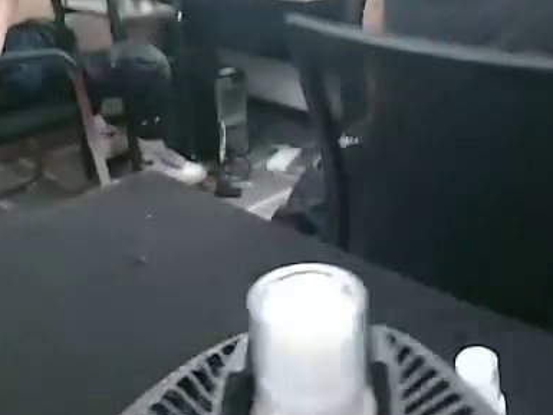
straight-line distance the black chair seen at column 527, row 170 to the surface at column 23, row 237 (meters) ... 0.49
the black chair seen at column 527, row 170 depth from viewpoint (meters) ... 0.61
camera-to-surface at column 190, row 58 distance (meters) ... 2.21
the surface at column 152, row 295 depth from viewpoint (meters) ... 0.56
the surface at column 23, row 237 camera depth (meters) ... 0.66
